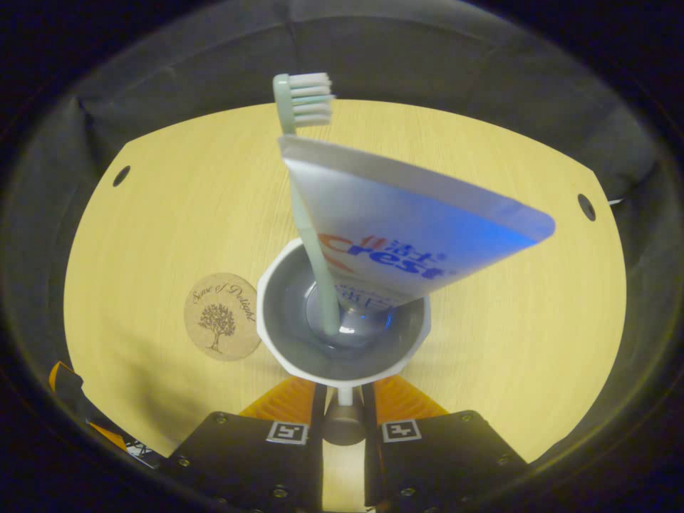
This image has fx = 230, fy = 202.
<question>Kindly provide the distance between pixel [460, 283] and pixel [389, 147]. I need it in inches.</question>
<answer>7.3</answer>
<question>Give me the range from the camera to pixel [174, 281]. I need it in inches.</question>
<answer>7.7</answer>
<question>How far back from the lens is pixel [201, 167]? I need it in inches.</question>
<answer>9.4</answer>
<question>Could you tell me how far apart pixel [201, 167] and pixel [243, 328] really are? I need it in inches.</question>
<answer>9.2</answer>
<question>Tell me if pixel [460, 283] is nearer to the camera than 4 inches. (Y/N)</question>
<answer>N</answer>
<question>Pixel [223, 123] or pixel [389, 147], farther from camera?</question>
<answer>pixel [223, 123]</answer>
